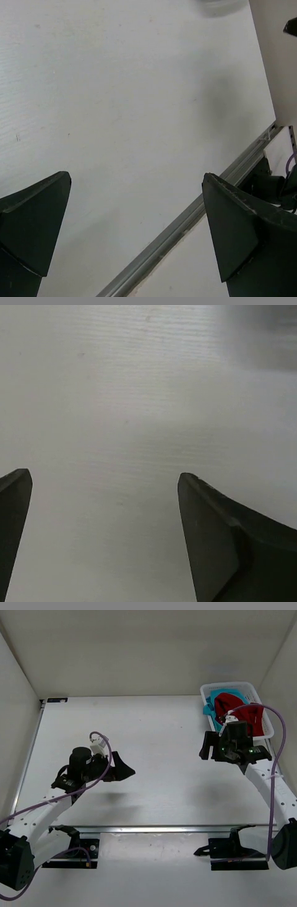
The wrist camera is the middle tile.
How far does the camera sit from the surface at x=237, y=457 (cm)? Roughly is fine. 29 cm.
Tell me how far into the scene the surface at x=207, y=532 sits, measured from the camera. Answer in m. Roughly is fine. 0.11 m.
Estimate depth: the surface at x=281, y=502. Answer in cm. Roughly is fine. 29 cm.
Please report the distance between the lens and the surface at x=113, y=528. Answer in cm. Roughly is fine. 32 cm.
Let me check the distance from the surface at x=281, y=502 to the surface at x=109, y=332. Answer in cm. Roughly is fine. 22 cm.
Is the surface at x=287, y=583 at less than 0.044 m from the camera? No.
